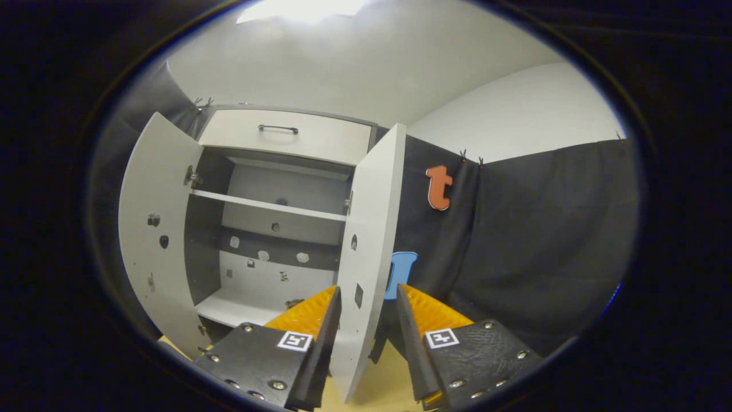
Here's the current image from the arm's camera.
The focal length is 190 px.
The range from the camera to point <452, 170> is 100.1 cm.
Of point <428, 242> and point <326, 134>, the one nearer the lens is point <326, 134>.
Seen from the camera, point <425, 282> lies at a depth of 88.2 cm.
